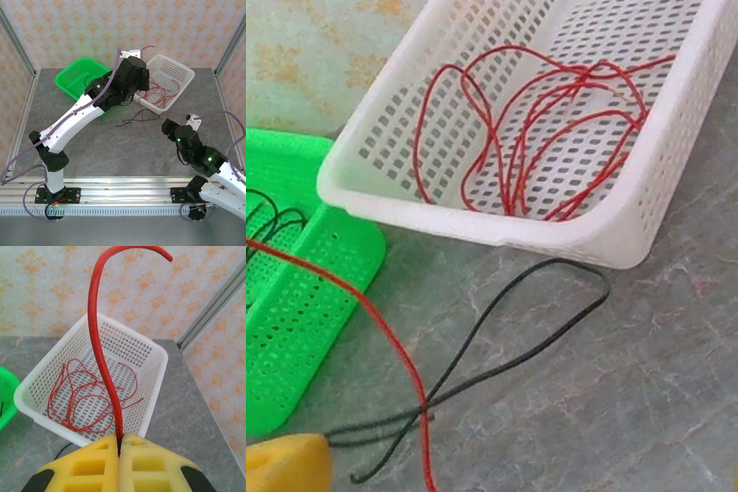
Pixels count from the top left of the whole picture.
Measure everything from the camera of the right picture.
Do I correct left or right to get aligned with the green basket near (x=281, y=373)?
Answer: left
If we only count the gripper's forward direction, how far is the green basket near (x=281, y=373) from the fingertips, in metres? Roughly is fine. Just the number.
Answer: 0.28
